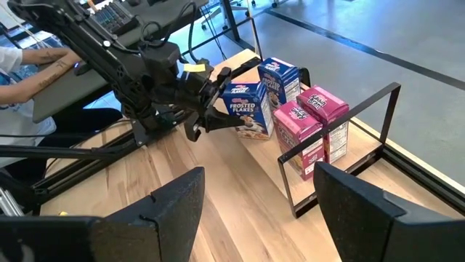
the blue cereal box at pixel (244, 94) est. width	7.6 cm
